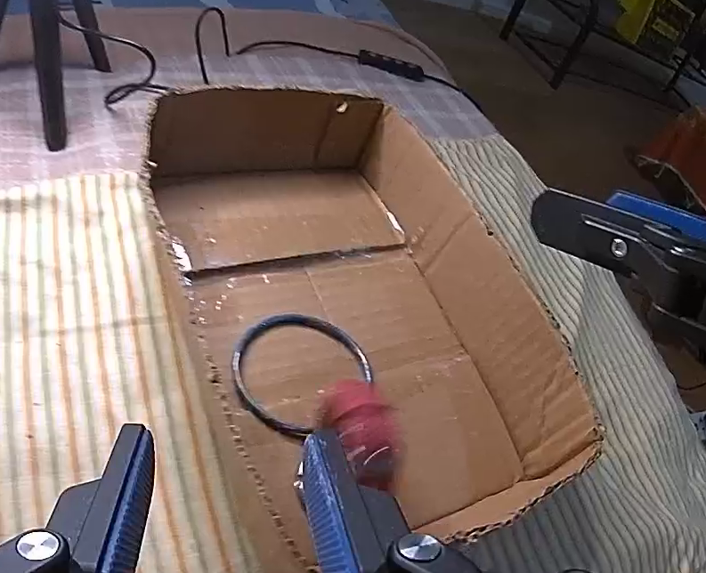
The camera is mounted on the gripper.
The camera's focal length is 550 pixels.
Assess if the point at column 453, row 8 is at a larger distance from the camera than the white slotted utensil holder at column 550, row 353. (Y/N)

I can't see the white slotted utensil holder here.

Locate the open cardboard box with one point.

column 482, row 239

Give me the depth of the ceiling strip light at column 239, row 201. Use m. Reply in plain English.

The camera can't see the ceiling strip light from here.

